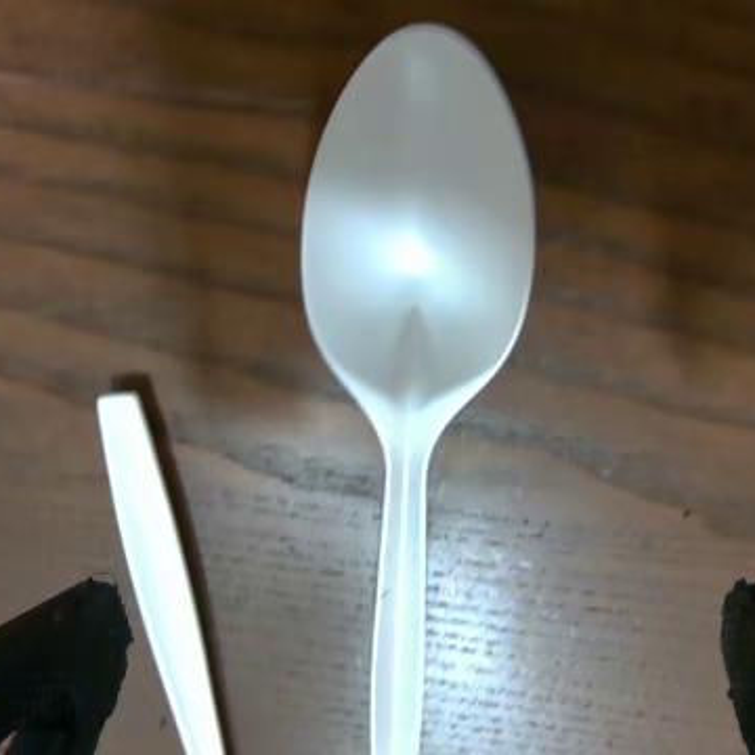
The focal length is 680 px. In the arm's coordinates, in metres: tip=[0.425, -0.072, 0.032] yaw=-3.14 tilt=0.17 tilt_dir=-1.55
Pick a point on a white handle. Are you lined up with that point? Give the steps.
White handle: at (399, 598)
Spot straight below the gripper: (412, 493)
Error right in the picture ≈ -0.002 m
Error up in the picture ≈ -0.025 m
Picture right, in the arm's axes = (cos(yaw), sin(yaw)) = (cos(-3.14), sin(-3.14)) = (-1.000, -0.002)
Picture up, in the arm's axes = (-sin(yaw), cos(yaw)) = (0.002, -1.000)
Move = error right × picture right + error up × picture up = -0.002 × (-1.000, -0.002) + (-0.025) × (0.002, -1.000) = (0.002, 0.025) m
Goal = tip + move = (0.425, -0.072) + (0.002, 0.025) = (0.427, -0.047) m
Distance to move = √(0.002² + 0.025²) = 0.025 m
Lined up (within 0.02 m)? 0.025 ≥ 0.02, so no
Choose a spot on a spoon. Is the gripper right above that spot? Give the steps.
Spoon: at (418, 202)
Spot straight below the gripper: (412, 493)
Error right in the picture ≈ 0.001 m
Error up in the picture ≈ 0.055 m
Picture right, in the arm's axes = (cos(yaw), sin(yaw)) = (cos(-3.14), sin(-3.14)) = (-1.000, -0.002)
Picture up, in the arm's axes = (-sin(yaw), cos(yaw)) = (0.002, -1.000)
Move = error right × picture right + error up × picture up = 0.001 × (-1.000, -0.002) + 0.055 × (0.002, -1.000) = (-0.001, -0.055) m
Goal = tip + move = (0.425, -0.072) + (-0.001, -0.055) = (0.424, -0.127) m
Distance to move = √((-0.001)² + (-0.055)²) = 0.055 m
Lined up (within 0.02 m)? 0.055 ≥ 0.02, so no
